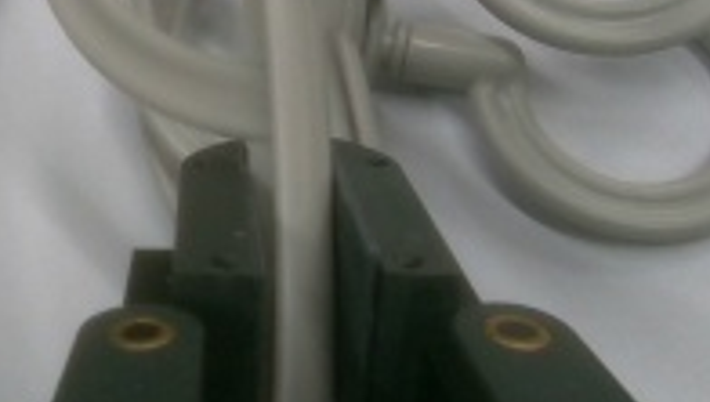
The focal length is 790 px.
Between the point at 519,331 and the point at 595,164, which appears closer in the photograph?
the point at 519,331

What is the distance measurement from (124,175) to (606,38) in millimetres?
105

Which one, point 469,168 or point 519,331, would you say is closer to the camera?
point 519,331

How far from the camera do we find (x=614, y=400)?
0.066 metres

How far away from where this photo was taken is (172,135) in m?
0.161

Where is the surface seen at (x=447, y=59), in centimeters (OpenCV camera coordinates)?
(1.8, -2.9, 16.6)

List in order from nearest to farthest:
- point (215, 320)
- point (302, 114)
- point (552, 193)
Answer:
point (215, 320) → point (302, 114) → point (552, 193)

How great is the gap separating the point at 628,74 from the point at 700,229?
3.7cm

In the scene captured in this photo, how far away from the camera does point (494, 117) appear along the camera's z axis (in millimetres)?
165

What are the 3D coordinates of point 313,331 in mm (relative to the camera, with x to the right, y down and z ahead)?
(-5, 14, 86)

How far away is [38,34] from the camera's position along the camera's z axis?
0.582 ft

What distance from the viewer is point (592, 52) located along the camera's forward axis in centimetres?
17.5

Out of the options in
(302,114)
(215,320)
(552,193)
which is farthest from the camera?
(552,193)

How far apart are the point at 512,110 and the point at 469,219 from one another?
24mm

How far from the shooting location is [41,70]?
0.174 m

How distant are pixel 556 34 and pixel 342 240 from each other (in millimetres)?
103

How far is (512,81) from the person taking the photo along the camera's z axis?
0.551ft

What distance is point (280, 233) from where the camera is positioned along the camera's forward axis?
8.9 centimetres

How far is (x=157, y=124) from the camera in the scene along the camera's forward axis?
16.3cm

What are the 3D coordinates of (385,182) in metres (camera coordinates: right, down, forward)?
(0.003, -0.002, 0.092)

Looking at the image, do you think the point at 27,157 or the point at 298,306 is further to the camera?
the point at 27,157
